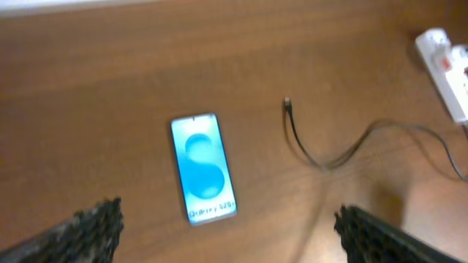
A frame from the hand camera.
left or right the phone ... Left.
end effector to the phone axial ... 9.4 inches.
